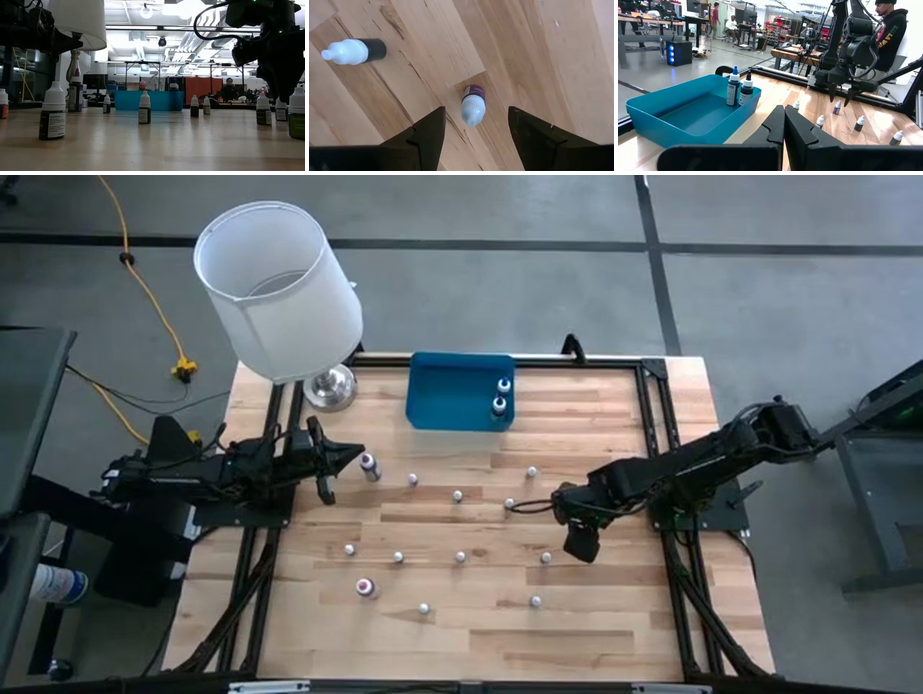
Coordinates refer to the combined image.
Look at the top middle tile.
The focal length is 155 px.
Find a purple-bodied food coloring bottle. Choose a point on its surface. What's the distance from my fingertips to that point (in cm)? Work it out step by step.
Where the fingertips would meet: at (478, 112), depth: about 10.9 cm
Purple-bodied food coloring bottle: at (472, 104), depth: about 10.6 cm
Forward = object depth - fingertip depth = 10.6 - 10.9 = -0.3 cm
Right of the fingertips: about -0.4 cm
Down from the fingertips: about -0.6 cm
Total distance = sqrt(forward^2 + right^2 + down^2) = sqrt((-0.3)^2 + (-0.4)^2 + (-0.6)^2) = 0.8 cm
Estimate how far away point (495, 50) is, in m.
0.126
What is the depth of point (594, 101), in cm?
13.0
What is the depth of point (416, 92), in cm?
14.5
